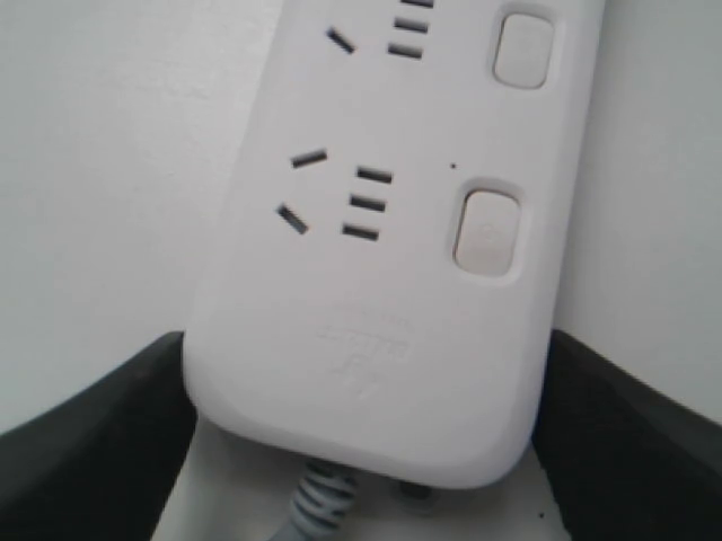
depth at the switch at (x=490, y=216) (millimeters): 114
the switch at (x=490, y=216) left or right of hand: right
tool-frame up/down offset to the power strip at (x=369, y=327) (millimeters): 20 up
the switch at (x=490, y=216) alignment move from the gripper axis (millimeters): 25 right, then 37 up
